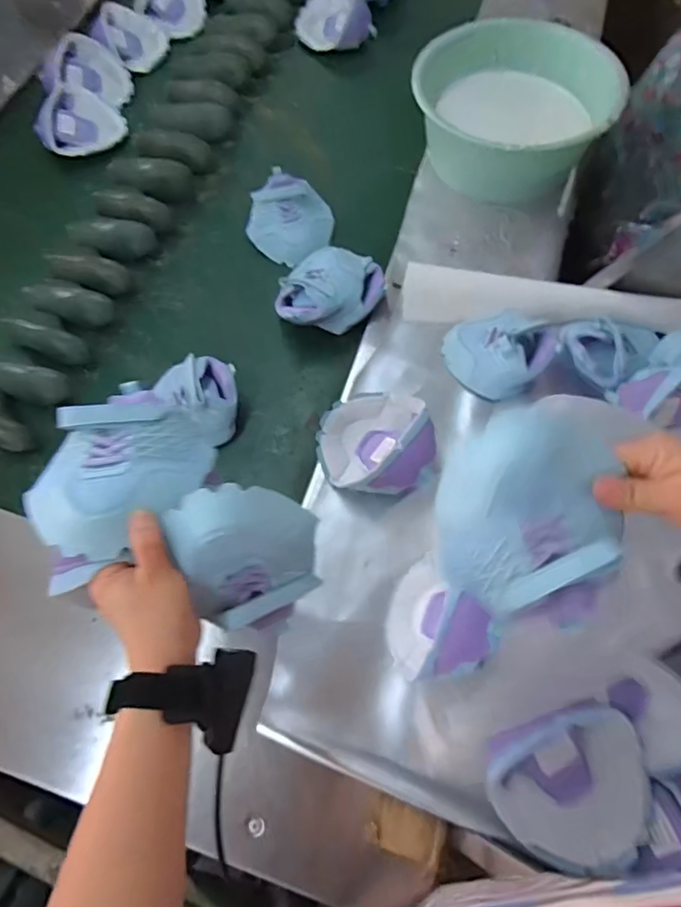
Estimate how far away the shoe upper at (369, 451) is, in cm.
65.6
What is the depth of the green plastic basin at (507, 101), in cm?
84.5
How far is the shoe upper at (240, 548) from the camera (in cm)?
43.2
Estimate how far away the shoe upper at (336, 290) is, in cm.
78.4
